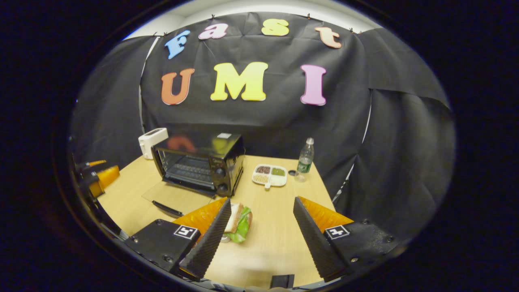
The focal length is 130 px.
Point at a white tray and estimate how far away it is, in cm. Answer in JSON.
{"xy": [276, 181], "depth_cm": 54.2}
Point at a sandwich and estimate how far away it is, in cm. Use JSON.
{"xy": [240, 219], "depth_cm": 27.8}
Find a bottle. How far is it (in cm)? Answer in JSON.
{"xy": [307, 151], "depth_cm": 50.6}
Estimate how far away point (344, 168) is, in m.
0.822
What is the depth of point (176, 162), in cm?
53.6
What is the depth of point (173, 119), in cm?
79.1
